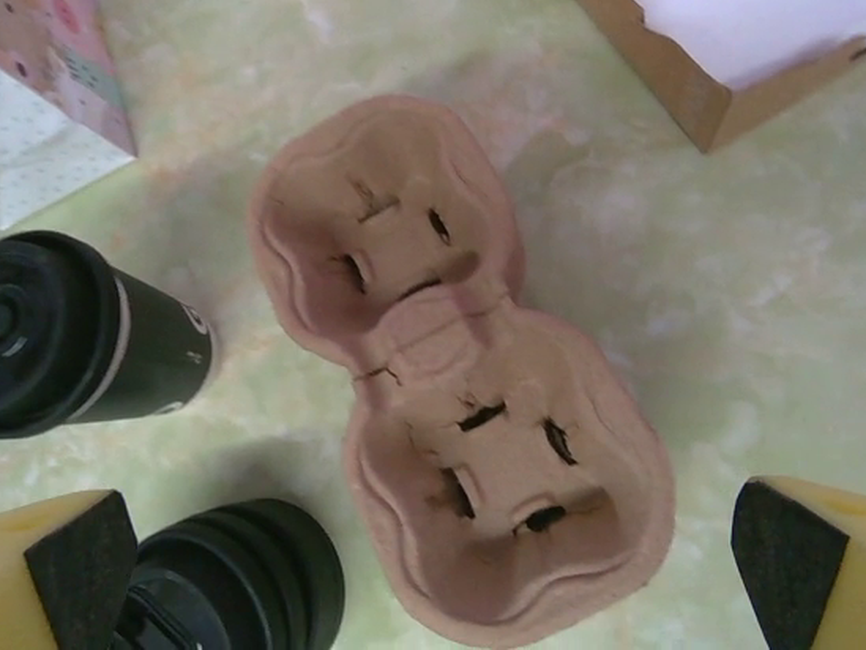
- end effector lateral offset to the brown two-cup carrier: 1.0 centimeters right.
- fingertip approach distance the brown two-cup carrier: 13.9 centimeters.
